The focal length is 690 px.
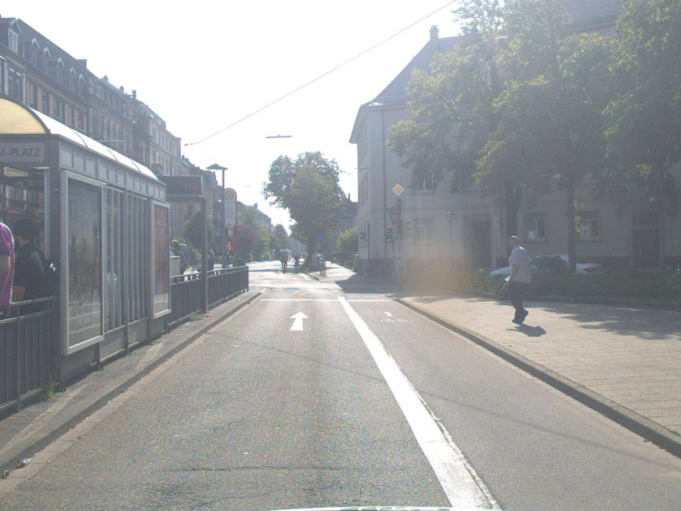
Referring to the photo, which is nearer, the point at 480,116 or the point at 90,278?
the point at 90,278

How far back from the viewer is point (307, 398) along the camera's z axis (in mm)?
7462

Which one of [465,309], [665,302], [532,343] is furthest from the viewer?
[465,309]

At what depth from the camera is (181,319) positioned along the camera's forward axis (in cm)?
1373

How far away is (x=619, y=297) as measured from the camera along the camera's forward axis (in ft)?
54.7

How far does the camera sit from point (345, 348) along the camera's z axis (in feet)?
37.2

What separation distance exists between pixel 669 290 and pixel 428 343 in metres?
6.87

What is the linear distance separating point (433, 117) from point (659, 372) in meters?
27.9

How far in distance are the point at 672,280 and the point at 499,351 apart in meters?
7.60

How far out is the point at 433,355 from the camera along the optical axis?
34.9 feet

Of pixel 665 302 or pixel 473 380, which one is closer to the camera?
pixel 473 380

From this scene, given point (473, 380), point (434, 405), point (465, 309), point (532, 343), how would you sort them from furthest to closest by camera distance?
1. point (465, 309)
2. point (532, 343)
3. point (473, 380)
4. point (434, 405)

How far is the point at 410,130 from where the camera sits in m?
36.8

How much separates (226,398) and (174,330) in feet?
20.2

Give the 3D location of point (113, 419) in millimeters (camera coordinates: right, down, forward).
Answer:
(-2118, 1460, 6487)

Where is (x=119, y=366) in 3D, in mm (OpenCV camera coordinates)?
(-2908, 1395, 9154)

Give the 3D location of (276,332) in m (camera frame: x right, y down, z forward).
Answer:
(-1.28, 1.46, 13.79)

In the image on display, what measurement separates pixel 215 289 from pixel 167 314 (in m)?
6.45

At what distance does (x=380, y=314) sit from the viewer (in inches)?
717

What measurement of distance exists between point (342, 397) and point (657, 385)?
11.4 feet

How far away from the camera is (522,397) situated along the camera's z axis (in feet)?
24.4

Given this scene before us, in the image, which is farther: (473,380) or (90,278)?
(473,380)

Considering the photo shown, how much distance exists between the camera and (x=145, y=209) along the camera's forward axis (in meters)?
11.0
